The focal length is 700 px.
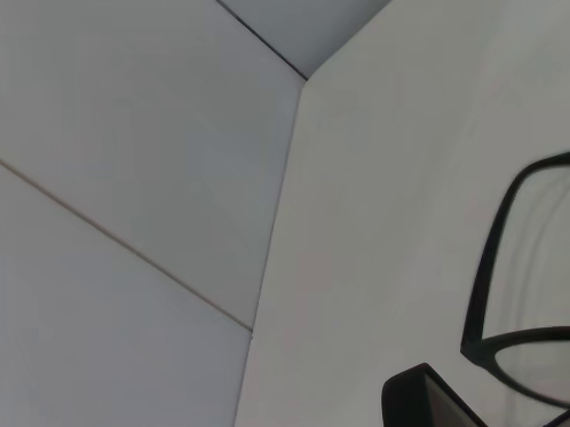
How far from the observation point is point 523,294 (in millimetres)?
334

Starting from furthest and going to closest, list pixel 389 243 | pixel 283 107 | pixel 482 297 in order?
pixel 283 107 → pixel 389 243 → pixel 482 297

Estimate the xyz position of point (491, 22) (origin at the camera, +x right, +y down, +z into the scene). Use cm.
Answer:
(15.1, -14.0, 53.0)

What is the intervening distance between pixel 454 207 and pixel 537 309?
0.359 ft

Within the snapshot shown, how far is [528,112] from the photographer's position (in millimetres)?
422

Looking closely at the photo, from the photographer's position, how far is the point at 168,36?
2.049ft

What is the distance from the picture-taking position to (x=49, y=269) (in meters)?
0.406

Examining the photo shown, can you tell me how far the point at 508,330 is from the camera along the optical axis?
1.074 feet

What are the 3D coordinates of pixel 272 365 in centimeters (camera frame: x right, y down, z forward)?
(-0.8, 10.3, 46.6)

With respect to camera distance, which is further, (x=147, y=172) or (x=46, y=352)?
(x=147, y=172)

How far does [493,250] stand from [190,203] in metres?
0.243

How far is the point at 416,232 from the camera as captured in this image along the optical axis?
1.427 ft

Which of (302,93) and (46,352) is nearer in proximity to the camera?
(46,352)

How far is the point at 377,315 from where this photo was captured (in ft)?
1.356

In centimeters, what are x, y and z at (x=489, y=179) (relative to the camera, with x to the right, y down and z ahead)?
(11.7, -2.0, 41.1)

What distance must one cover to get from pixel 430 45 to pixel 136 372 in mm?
360

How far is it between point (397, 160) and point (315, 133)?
0.177m

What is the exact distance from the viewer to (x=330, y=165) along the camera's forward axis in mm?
599

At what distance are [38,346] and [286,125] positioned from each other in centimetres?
38.4

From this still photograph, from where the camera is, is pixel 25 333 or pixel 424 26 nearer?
pixel 25 333

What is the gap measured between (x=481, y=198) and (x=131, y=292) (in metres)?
0.221

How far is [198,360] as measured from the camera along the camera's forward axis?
45.6 cm

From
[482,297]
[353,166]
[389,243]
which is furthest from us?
[353,166]
